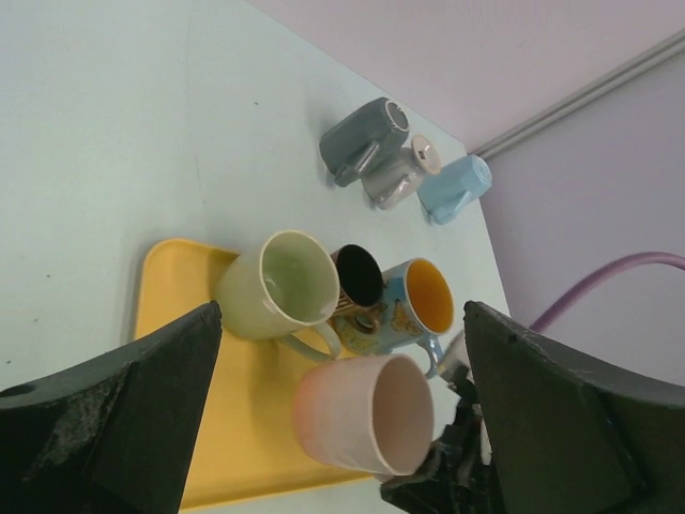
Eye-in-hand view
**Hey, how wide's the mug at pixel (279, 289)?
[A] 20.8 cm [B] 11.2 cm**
B

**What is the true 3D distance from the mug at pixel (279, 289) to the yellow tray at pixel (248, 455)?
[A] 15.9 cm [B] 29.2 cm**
A

